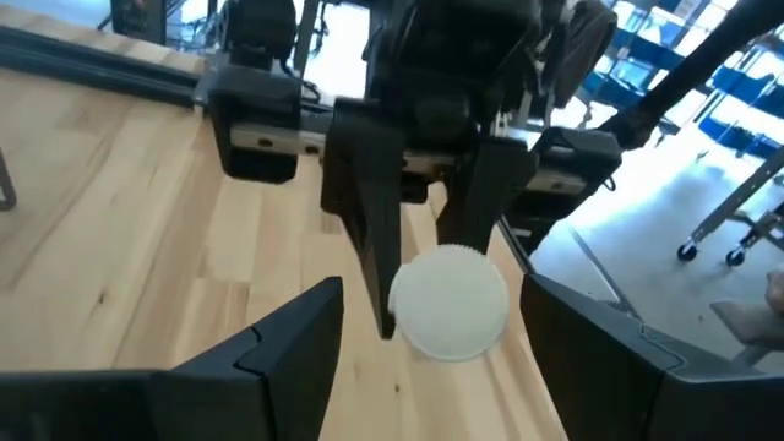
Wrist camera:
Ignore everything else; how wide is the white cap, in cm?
2.5
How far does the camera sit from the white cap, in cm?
8.6
